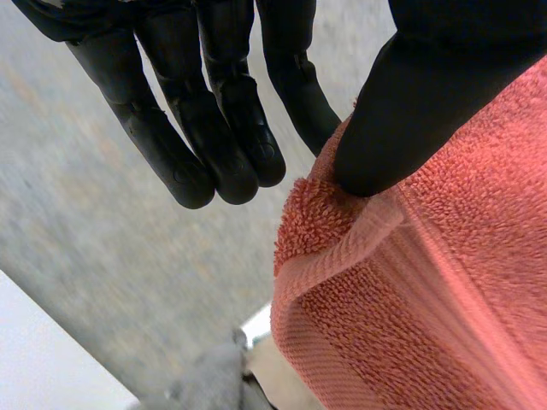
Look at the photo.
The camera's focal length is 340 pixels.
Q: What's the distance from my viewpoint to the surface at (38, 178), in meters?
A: roughly 0.567 meters
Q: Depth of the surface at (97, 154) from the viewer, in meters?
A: roughly 0.592 meters
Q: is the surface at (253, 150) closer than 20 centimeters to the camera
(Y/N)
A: Y
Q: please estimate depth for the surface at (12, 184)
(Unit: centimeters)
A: roughly 55.7 centimeters
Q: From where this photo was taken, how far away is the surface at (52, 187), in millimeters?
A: roughly 576 millimeters
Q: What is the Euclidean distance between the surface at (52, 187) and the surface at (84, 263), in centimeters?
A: roughly 14.5 centimeters
